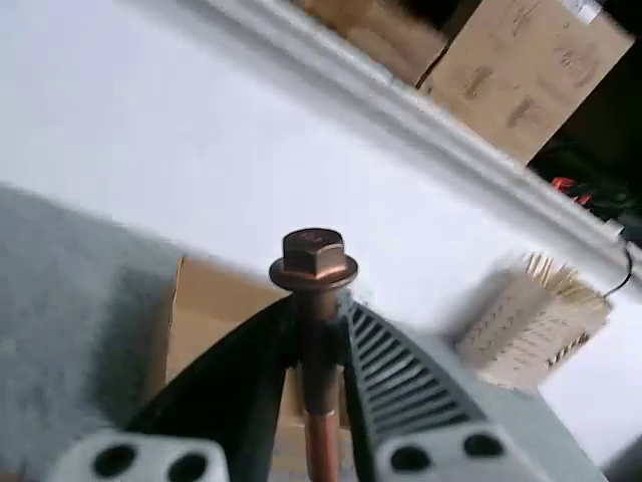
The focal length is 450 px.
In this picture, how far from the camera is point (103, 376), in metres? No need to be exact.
0.32 metres
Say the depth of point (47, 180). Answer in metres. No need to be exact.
0.46 metres
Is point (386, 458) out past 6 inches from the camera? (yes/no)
no
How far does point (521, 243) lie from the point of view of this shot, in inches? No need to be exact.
28 inches
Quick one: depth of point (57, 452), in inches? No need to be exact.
10 inches
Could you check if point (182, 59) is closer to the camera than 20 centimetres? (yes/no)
no
